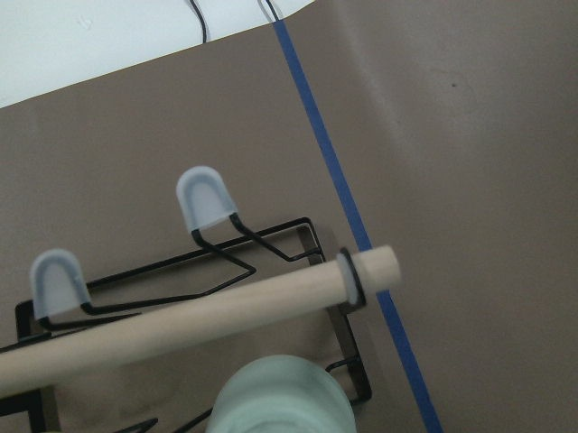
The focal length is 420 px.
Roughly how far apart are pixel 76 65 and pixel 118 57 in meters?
0.05

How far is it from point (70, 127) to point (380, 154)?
270mm

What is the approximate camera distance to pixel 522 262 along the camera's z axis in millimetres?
316

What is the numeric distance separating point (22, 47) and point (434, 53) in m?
0.48

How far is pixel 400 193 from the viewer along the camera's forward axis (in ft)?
1.10

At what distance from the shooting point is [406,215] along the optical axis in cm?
33.0

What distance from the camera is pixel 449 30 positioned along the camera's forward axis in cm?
37.5

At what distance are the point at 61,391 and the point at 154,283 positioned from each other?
0.330ft

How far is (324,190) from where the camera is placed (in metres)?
0.34

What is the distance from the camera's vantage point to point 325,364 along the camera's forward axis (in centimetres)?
30.4

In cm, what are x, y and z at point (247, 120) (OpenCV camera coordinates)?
(-3.7, -8.5, 36.1)

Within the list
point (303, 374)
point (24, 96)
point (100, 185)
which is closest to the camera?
point (303, 374)

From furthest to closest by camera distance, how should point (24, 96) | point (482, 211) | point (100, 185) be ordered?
point (24, 96)
point (100, 185)
point (482, 211)

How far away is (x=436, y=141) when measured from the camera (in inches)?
13.63

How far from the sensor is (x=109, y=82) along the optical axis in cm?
38.0

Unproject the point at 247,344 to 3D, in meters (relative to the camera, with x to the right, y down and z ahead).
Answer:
(-0.031, 0.093, 0.310)

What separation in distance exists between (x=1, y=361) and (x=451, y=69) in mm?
371

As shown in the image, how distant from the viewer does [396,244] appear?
32.4 cm

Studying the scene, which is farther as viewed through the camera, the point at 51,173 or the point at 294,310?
the point at 51,173

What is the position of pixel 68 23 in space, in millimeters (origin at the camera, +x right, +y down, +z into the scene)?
(-276, -244, 522)

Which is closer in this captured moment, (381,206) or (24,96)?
(381,206)

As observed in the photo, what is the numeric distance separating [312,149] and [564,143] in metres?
0.20

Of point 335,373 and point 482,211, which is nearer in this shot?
point 335,373
